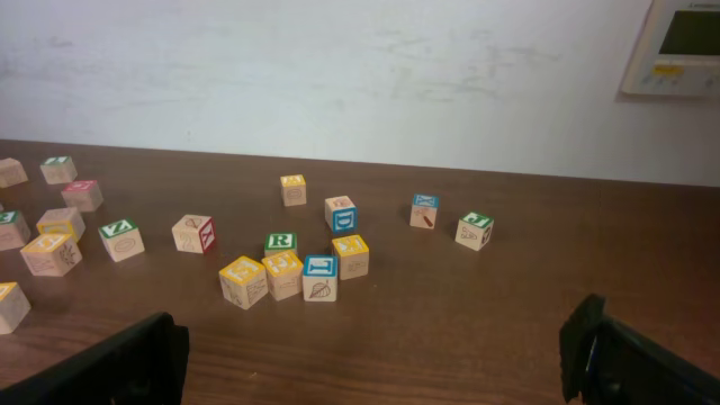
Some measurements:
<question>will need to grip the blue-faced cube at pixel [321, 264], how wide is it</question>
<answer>30 mm</answer>
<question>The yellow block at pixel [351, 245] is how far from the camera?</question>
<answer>370 mm</answer>
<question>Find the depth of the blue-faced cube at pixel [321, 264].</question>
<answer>341 mm</answer>
